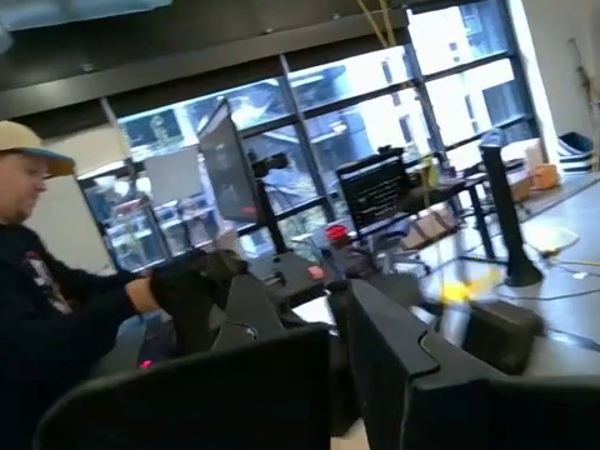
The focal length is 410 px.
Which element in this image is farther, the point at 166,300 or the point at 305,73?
the point at 305,73

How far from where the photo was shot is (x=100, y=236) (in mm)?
2983

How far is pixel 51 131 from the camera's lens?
317.9cm

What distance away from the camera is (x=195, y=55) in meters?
3.460

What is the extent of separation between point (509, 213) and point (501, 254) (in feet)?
2.257

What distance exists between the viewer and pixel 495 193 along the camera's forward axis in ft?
9.265

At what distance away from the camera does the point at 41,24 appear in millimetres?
2879

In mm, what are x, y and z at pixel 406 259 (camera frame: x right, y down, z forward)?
(1050, 337, 3928)

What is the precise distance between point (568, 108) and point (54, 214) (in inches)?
197.58

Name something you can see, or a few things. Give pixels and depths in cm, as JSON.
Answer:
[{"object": "table", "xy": [293, 268], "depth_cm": 130.0}]

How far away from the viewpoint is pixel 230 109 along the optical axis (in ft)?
3.569

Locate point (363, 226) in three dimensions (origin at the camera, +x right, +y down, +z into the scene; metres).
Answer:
(0.396, 0.012, 2.514)

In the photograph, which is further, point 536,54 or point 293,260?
point 536,54

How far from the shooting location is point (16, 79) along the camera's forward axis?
3083 mm

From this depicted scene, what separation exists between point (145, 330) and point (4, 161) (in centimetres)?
66.0

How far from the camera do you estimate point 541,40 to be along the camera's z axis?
163.61 inches

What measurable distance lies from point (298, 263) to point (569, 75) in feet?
14.763
